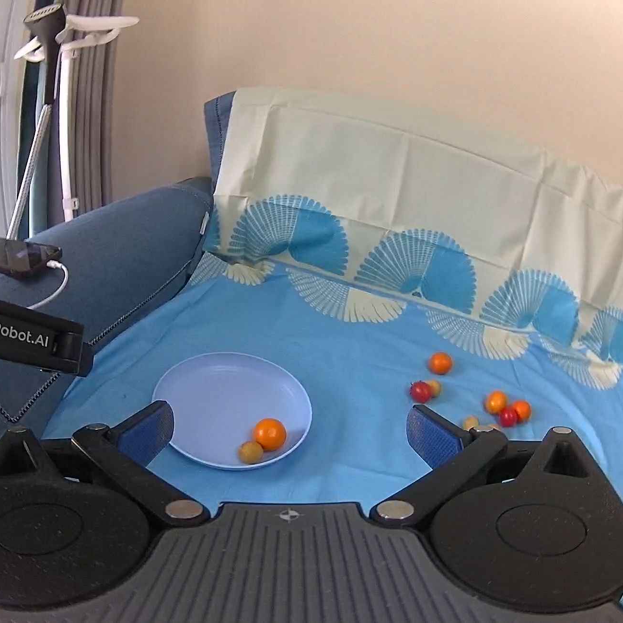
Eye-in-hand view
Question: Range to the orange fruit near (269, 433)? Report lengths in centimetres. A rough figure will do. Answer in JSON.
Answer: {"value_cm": 38}

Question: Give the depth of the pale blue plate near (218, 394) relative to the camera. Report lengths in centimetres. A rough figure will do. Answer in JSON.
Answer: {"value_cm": 45}

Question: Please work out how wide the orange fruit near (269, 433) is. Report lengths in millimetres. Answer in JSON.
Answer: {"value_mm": 37}

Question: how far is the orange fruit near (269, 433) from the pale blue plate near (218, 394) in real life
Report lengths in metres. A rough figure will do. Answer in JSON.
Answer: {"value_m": 0.10}

